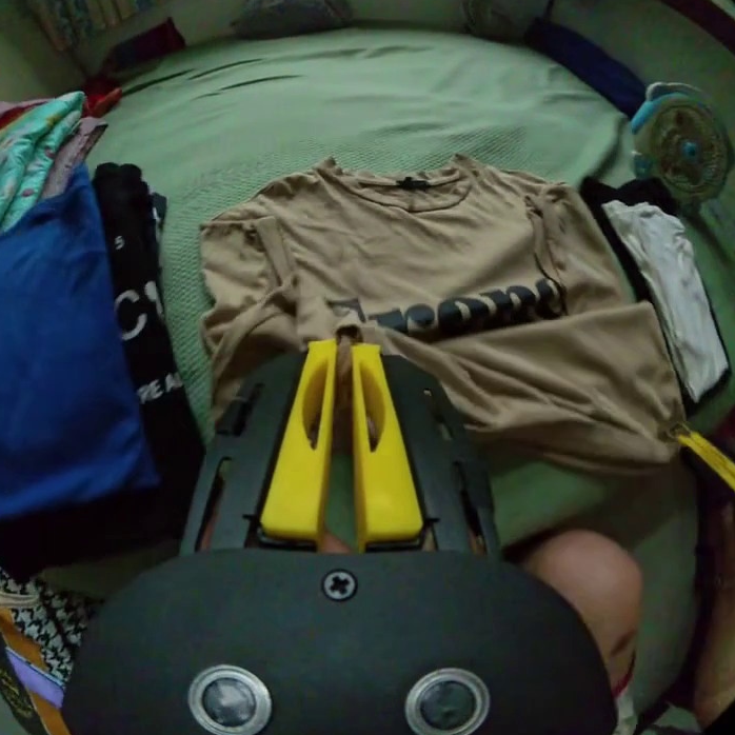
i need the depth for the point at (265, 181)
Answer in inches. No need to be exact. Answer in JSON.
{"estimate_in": 12}

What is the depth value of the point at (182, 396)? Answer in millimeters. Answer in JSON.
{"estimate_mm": 199}

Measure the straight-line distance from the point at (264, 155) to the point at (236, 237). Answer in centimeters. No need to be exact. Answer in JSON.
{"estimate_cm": 15}

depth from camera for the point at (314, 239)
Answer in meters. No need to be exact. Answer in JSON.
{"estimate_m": 0.28}

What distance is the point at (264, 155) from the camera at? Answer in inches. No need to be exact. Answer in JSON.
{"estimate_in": 12}

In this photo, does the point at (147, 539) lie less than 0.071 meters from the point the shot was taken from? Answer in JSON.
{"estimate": false}

